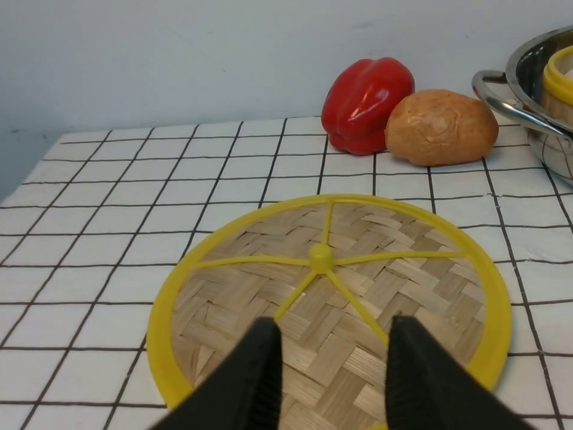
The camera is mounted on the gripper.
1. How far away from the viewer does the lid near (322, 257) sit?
34.4 cm
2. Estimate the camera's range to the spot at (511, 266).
34.6 cm
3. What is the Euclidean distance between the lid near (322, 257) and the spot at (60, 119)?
37.6 cm
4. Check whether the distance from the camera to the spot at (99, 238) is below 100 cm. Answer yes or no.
yes
